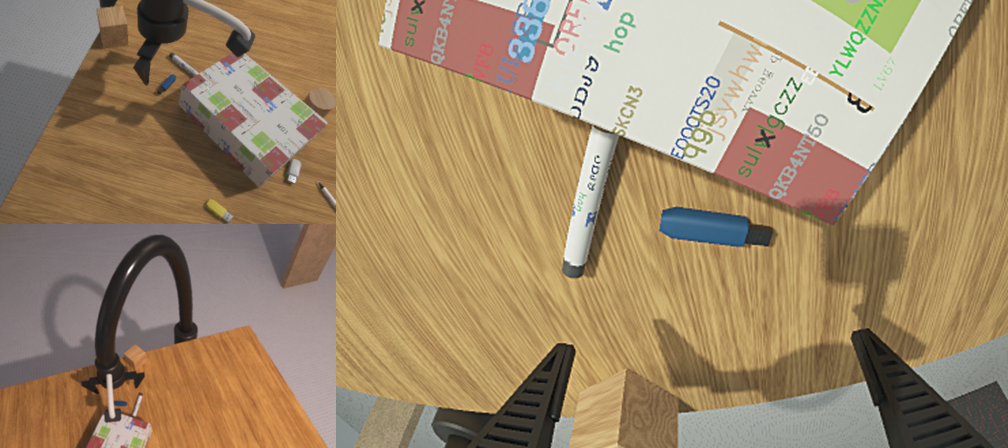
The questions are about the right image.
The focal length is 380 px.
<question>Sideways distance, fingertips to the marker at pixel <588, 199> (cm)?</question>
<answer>From here, 5.1 cm to the left.</answer>
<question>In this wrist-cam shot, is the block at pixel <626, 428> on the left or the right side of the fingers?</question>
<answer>left</answer>
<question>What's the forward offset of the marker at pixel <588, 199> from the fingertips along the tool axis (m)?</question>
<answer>0.047 m more.</answer>
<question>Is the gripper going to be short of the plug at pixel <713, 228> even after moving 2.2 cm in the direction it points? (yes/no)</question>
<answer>Yes.</answer>
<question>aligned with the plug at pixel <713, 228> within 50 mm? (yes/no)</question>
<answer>Yes.</answer>
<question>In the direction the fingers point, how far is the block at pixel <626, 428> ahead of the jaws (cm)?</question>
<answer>Roughly 1.1 cm ahead of the tips.</answer>
